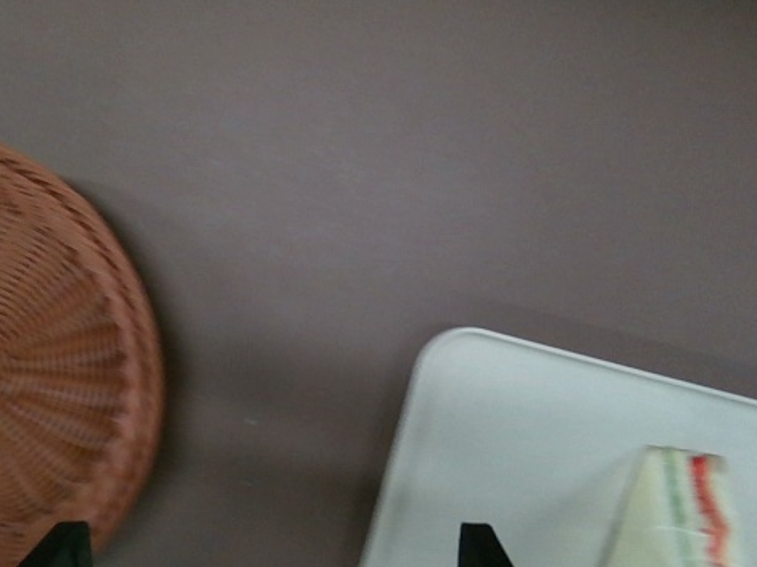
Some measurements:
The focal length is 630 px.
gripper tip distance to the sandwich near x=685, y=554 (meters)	0.291
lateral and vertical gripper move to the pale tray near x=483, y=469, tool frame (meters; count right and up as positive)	[+0.117, -0.080]
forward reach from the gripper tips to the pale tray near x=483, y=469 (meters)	0.237
